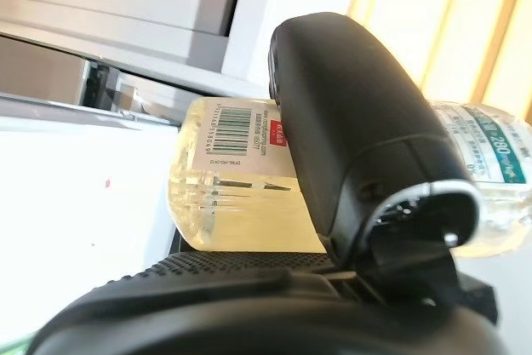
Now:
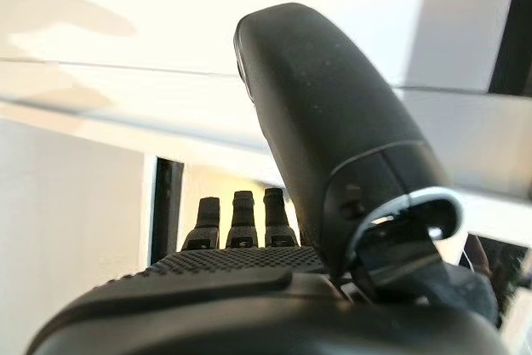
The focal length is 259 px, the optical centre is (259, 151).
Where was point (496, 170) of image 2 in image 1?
[231, 40]
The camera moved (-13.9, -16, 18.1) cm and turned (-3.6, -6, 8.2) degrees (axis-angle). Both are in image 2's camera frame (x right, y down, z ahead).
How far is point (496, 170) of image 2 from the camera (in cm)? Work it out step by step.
Same point in image 1: (231, 40)
Lens distortion: small
Corrected for the turn = (231, 40) rotated by (3.6, 6, -8.2) degrees = (241, 25)
Shift in x = 241 − 496 = -255 px
Pixels from centre = 241 − 259 = -18 px
Depth = (focal length × move right − pixels from centre × move ahead) / shift = (259 × (-13.9) − (-18) × 18.1) / (-255) = (-3600.1 − (-325.8)) / (-255) = -3274.3 / (-255) = 12.8 cm
